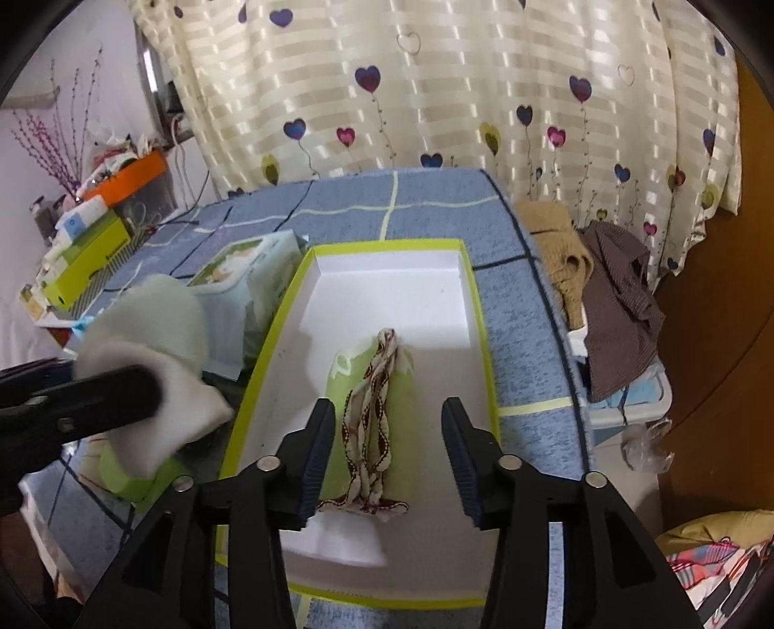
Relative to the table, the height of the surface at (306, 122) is 0.126 m.
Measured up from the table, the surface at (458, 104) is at 0.128 m.
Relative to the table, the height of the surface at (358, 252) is 0.023 m.
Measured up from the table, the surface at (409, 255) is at 0.016 m.
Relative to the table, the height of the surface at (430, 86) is 0.170 m.
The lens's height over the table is 0.180 m.
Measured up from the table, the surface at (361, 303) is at 0.000 m.
